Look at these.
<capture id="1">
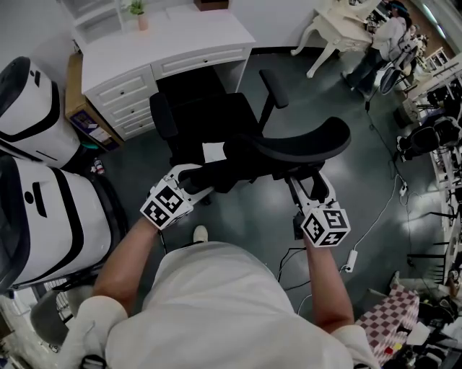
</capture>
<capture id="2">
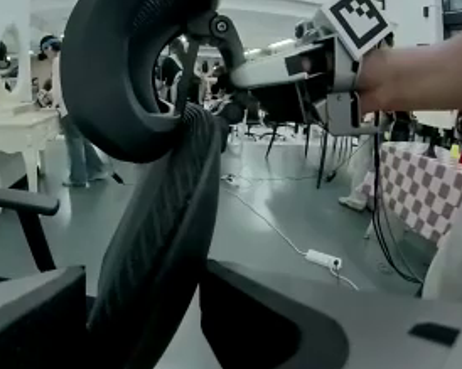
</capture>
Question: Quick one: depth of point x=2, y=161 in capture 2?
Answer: about 1.51 m

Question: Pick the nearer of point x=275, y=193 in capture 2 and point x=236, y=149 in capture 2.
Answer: point x=275, y=193 in capture 2

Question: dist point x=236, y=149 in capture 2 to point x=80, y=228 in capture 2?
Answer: about 3.17 m

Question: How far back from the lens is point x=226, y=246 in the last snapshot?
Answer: about 1.90 m

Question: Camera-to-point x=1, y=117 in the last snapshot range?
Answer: about 1.36 m

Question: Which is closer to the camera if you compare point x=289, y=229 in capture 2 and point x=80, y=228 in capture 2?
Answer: point x=80, y=228 in capture 2

